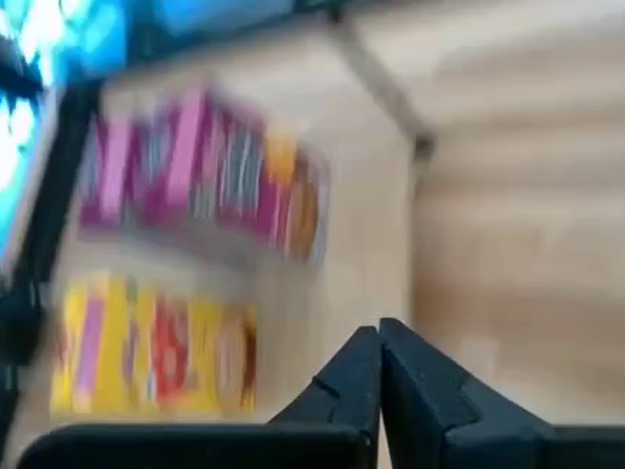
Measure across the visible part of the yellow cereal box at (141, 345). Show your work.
True size: about 13.2 cm
Opposite edges: (60, 345), (255, 345)
Apparent size = 255 - 60 = 195 px
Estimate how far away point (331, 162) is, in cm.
34.4
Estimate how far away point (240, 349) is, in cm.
34.5
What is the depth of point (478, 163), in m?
0.328
